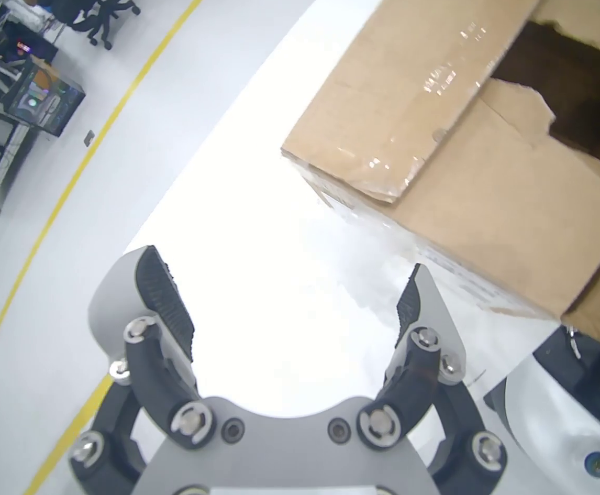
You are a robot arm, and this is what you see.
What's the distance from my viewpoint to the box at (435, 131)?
18.3 cm.

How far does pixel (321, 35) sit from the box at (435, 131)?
38.5 cm.

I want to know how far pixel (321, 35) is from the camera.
43.2 cm.

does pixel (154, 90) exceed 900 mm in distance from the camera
Yes.

